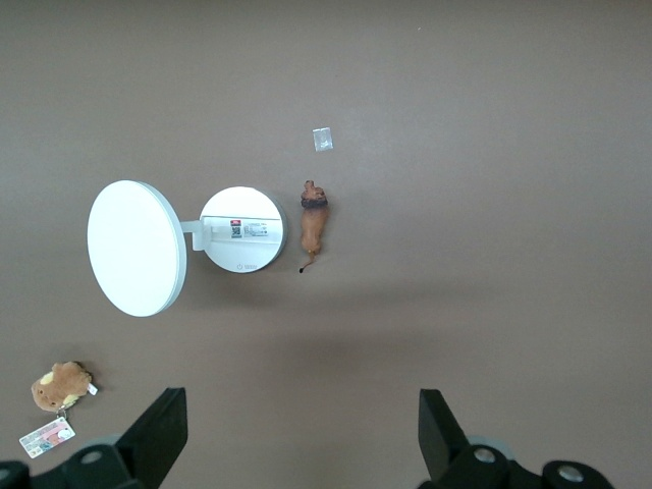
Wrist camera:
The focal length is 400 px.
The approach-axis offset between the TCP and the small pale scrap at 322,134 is 40.3 cm.
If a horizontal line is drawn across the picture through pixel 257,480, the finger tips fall above it.
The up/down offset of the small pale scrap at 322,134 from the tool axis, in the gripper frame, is 18.6 cm up.
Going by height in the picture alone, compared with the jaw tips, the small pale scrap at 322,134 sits higher.
